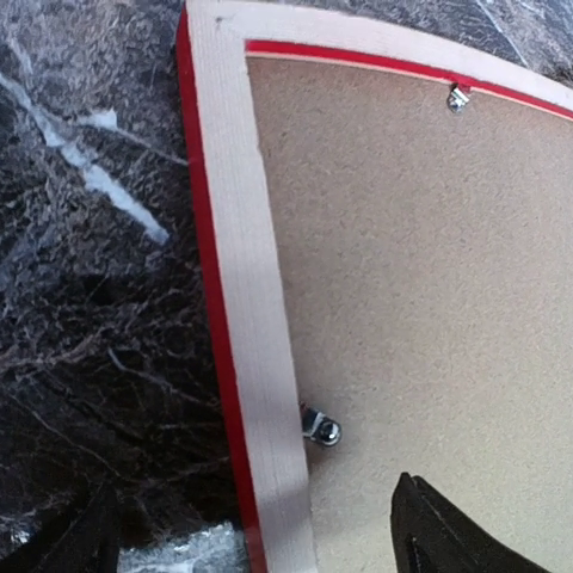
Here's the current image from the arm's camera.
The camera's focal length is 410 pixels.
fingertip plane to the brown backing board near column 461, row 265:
3 inches
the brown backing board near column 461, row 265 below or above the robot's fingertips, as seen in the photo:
Above
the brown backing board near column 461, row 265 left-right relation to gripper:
Right
